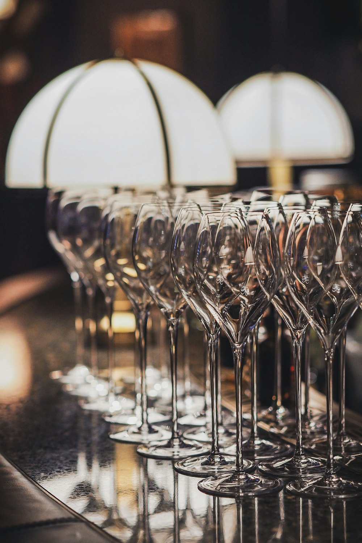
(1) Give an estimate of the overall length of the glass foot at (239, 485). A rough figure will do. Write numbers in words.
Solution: Seven centimetres.
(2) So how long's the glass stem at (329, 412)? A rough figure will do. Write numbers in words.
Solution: Eleven centimetres.
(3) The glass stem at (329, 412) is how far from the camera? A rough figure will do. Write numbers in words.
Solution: Ninety-eight centimetres.
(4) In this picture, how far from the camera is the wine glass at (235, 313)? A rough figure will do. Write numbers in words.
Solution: Ninety-eight centimetres.
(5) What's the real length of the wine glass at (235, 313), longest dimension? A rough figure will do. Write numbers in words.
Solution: Twenty-three centimetres.
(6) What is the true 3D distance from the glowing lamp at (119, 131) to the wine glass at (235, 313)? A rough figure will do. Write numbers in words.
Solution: Forty-eight centimetres.
